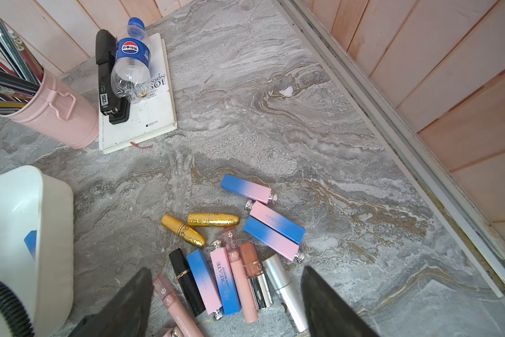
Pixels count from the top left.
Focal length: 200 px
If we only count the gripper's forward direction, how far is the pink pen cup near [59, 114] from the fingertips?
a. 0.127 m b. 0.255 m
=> b. 0.255 m
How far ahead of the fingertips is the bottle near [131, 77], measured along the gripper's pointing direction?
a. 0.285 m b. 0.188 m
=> a. 0.285 m
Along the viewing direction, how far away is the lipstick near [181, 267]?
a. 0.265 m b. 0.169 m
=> a. 0.265 m
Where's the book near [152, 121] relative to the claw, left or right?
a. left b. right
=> a. left
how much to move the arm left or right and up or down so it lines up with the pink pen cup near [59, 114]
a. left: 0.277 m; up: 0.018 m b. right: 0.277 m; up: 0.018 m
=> a. left: 0.277 m; up: 0.018 m
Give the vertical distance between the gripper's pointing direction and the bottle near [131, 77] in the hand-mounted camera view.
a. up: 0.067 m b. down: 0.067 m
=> a. up: 0.067 m
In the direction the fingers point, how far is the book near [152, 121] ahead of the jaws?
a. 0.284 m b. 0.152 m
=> a. 0.284 m
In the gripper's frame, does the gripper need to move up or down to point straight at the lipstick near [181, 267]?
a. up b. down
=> b. down
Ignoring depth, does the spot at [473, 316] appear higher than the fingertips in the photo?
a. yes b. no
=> b. no
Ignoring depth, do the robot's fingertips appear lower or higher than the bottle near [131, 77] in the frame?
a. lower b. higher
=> a. lower
